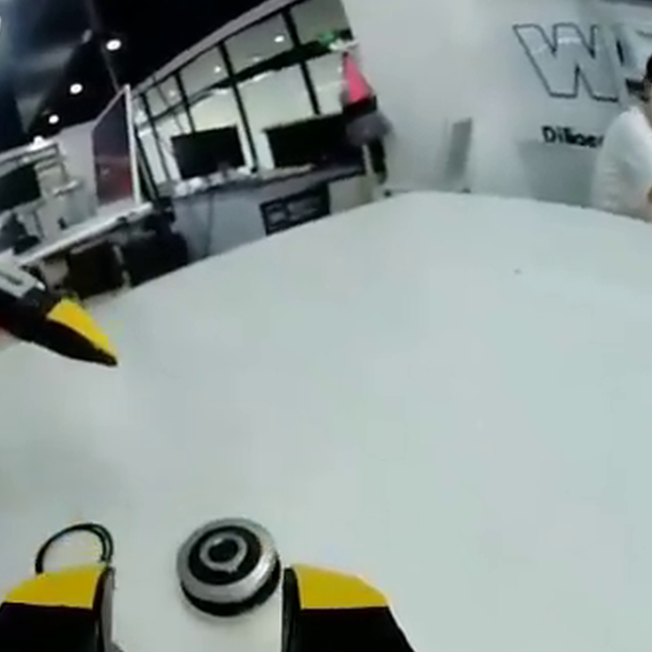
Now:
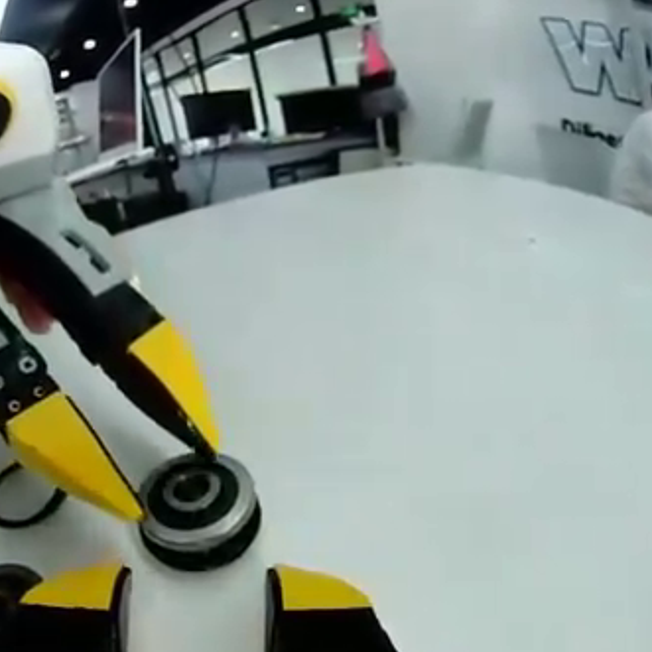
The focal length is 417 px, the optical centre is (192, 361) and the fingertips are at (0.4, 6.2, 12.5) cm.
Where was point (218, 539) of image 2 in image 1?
[247, 591]
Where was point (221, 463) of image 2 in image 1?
[246, 528]
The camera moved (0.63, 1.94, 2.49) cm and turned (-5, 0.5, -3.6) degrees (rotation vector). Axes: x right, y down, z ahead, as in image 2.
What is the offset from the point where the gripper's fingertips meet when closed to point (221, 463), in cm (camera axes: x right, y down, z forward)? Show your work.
Match in image 1: (246, 528)
Lens distortion: too large to triangulate
Depth ≈ 14.5 cm
Right of the camera = (x − centre x) × depth / focal length = (221 − 192) × 14.5 / 417 = 1.0 cm
Down from the camera = (y − centre y) × depth / focal length = (463 − 361) × 14.5 / 417 = 3.5 cm
Offset = (right, down, depth) − fingertips = (1.0, 3.5, 14.5) − (0.4, 6.2, 12.5) = (0.6, -2.7, 2.0) cm
Would closing now pinch that exact spot? no
